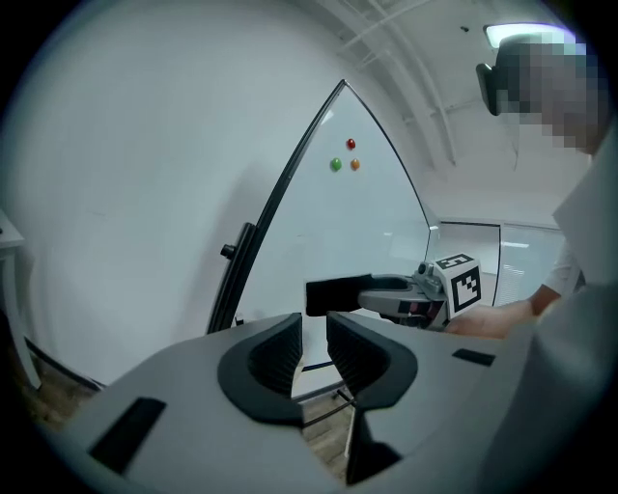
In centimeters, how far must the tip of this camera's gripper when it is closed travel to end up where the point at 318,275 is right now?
22.6

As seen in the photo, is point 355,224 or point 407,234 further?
point 407,234

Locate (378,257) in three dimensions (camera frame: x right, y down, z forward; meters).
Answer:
(0.245, 0.049, 0.485)

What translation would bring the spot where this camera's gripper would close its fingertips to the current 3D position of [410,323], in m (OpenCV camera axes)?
(0.150, 0.071, 0.073)

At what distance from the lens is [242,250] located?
22.5 cm

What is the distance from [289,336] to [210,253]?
0.753ft

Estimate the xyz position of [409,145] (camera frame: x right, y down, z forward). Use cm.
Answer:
(145.2, -140.8, 161.4)

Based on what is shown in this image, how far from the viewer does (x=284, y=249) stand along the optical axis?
0.280 metres

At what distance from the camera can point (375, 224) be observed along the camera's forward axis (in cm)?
45.6

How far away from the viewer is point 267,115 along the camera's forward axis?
0.488 meters

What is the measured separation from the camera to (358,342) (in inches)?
2.80

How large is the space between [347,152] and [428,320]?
1.377ft

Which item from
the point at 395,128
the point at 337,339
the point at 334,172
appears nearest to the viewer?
the point at 337,339

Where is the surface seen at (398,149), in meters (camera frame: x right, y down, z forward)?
(1.070, -1.124, 1.405)

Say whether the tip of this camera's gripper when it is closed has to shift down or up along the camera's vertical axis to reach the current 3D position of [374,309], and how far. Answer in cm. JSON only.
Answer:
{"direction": "down", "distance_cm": 3.9}

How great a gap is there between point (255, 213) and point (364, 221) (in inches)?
12.09

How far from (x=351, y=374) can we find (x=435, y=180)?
9.685 ft

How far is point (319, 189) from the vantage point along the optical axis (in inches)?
12.46

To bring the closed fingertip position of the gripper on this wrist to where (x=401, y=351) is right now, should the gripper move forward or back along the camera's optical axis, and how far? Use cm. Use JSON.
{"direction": "back", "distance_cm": 5.8}

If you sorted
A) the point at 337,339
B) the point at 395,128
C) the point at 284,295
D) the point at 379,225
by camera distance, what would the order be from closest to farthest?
the point at 337,339, the point at 284,295, the point at 379,225, the point at 395,128

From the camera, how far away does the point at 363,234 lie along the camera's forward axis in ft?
1.389

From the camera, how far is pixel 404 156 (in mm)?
1498

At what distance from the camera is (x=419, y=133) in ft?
4.992

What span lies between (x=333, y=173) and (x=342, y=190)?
1.95 inches

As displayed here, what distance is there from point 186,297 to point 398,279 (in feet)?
1.219

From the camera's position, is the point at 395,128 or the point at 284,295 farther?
the point at 395,128

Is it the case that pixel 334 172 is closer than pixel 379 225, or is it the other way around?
pixel 334 172
